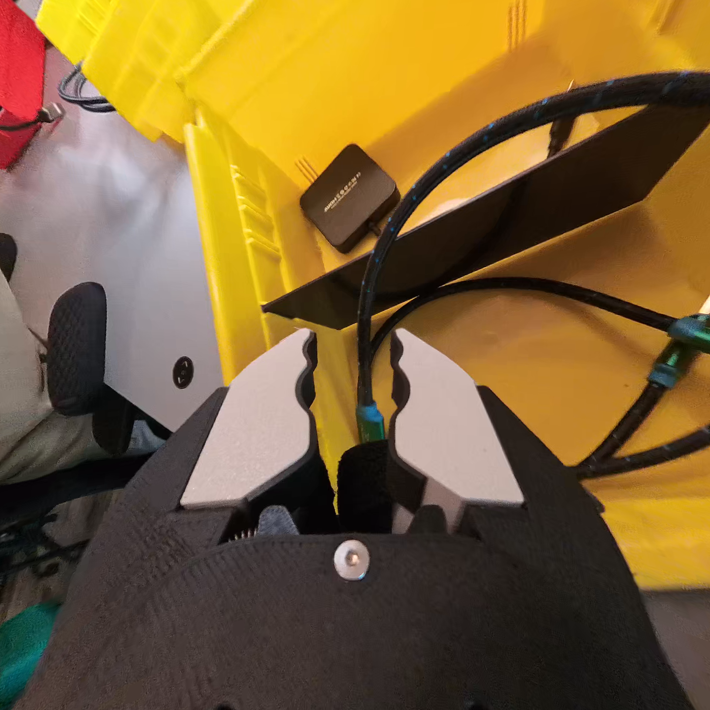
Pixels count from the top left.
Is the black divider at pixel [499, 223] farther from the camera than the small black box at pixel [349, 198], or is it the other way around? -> the small black box
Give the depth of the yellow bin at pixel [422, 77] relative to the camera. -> ~192 millimetres
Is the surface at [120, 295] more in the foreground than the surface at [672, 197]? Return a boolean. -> false
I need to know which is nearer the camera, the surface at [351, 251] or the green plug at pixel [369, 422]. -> the green plug at pixel [369, 422]
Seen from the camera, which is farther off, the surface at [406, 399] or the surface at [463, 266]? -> the surface at [463, 266]
